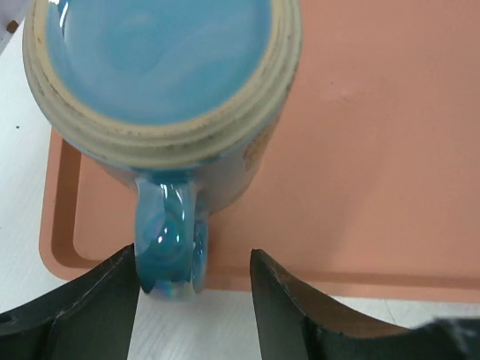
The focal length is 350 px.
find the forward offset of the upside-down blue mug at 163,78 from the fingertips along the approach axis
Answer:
It's 0.3 in.
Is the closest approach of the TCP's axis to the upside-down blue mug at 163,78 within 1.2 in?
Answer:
No
